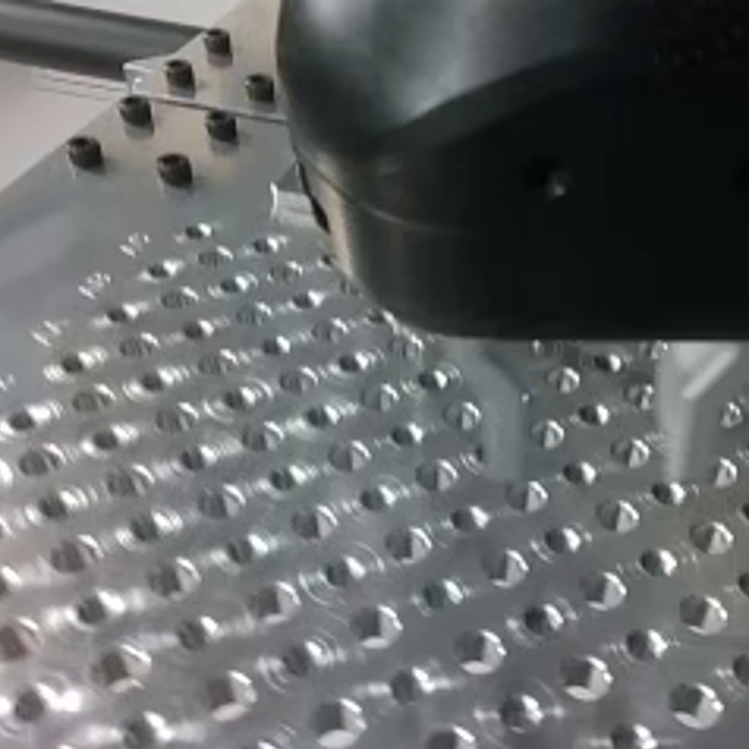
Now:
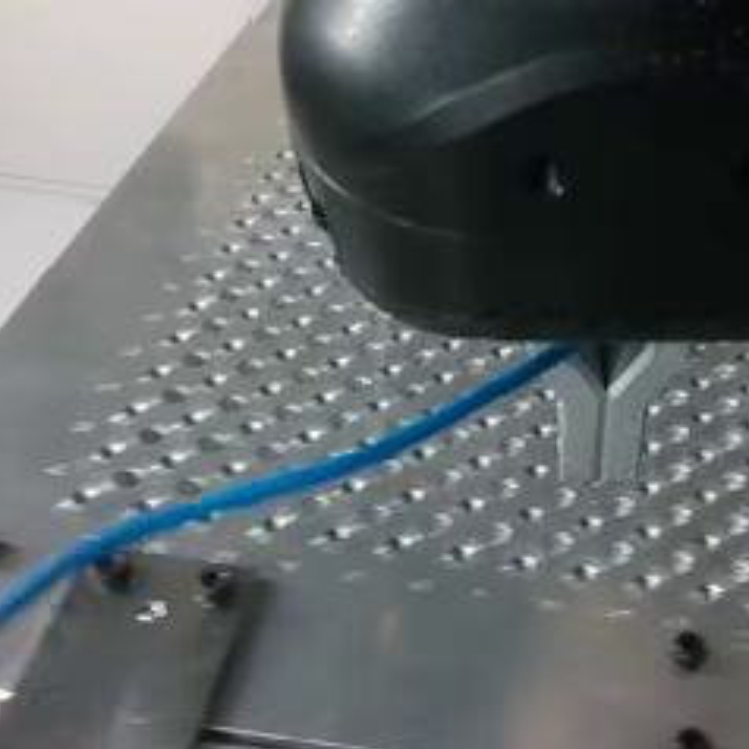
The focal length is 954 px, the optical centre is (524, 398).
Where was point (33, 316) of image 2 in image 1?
out of view
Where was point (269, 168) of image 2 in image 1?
out of view
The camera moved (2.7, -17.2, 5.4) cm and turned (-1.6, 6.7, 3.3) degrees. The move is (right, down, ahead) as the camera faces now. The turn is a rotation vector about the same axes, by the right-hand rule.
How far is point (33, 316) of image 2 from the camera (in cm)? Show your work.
In image 1: out of view, so can't triangulate
Depth ≈ 35.9 cm
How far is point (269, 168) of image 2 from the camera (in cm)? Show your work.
In image 1: out of view, so can't triangulate
Depth ≈ 45.2 cm
